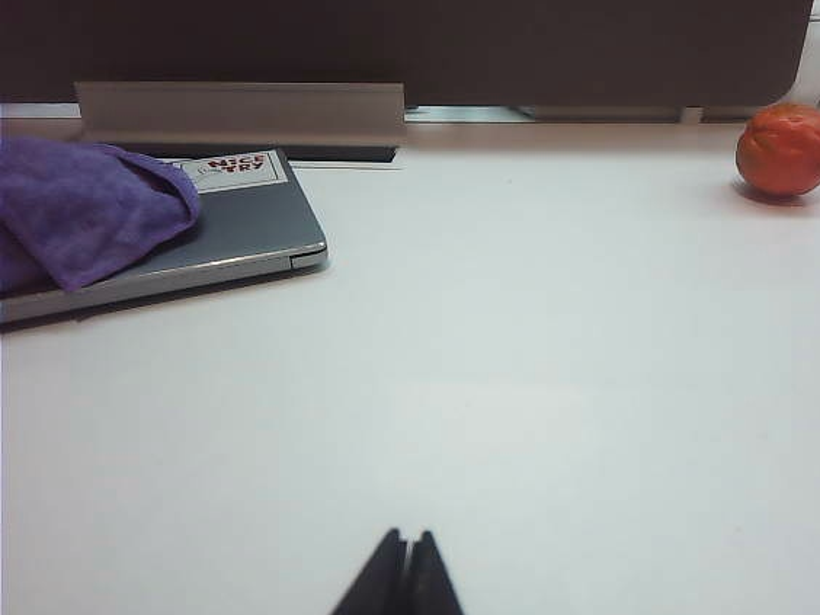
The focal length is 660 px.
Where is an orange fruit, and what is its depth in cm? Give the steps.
Location: (787, 149)
Endpoints: (787, 103), (787, 195)
Apparent size = 195 - 103 = 92 px
Physical size ≈ 7.4 cm
Depth = focal length * physical size / apparent size = 660 * 7.4 / 92 = 53.1 cm
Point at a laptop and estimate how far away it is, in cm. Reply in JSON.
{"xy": [256, 228], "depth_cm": 48.0}
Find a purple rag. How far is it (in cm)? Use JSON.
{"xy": [85, 208], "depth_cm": 41.5}
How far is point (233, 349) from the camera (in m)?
0.385
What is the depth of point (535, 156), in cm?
66.8
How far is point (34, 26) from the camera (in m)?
0.723
